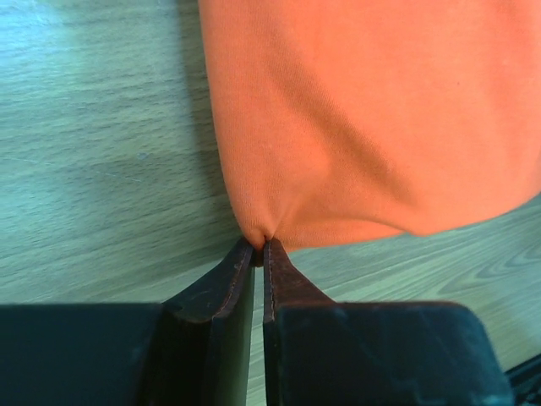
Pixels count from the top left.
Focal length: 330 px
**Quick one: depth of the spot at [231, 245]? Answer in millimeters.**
151 mm.

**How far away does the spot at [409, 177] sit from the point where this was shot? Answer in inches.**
5.9 in.

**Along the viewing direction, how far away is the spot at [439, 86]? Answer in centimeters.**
14.4 cm.

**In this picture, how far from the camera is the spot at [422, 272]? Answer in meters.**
0.218 m.

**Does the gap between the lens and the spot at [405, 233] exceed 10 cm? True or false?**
True.

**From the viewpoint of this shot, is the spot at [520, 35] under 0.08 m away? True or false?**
False.

